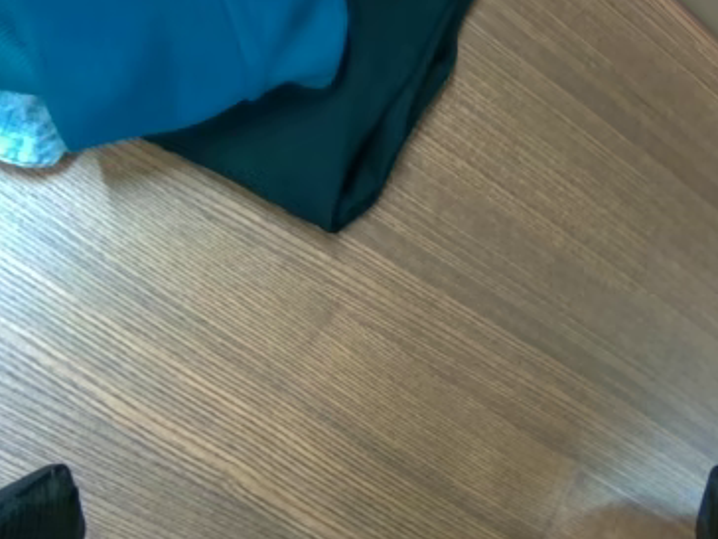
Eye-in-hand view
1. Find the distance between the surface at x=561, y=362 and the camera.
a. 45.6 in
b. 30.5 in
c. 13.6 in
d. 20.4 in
c.
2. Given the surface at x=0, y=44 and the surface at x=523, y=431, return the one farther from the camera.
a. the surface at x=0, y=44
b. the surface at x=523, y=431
b.
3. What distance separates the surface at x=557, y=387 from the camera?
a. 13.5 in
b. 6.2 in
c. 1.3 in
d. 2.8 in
a.
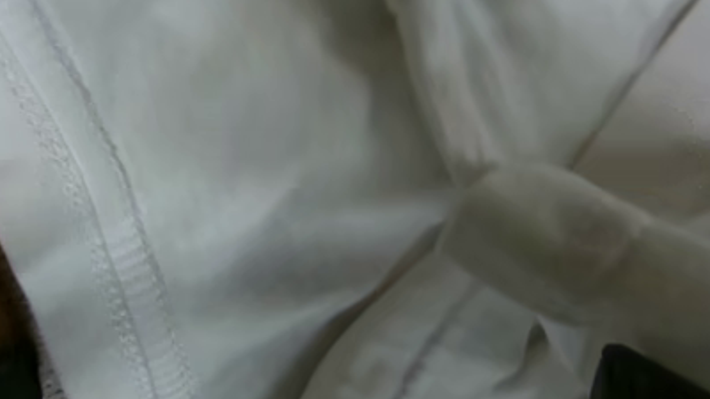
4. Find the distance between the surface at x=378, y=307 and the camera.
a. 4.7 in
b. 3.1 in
a.
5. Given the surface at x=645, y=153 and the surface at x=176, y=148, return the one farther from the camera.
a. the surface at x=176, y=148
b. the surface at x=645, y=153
b.
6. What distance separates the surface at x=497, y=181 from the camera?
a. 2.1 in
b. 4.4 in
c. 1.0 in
b.
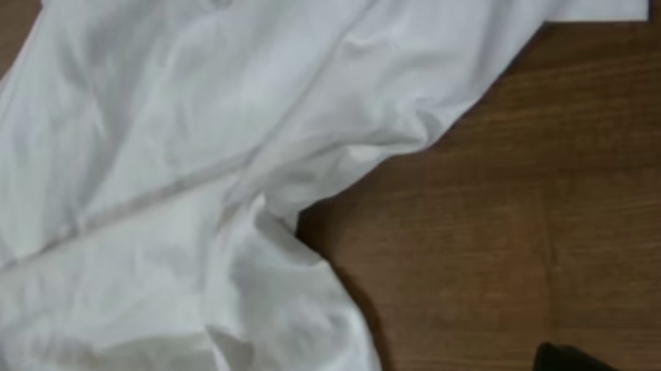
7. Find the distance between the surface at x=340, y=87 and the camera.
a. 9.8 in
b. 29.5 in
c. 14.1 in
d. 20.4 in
a.
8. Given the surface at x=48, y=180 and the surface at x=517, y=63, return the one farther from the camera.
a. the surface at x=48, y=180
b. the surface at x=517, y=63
a.
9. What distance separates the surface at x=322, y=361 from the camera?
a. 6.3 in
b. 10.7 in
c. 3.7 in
b.
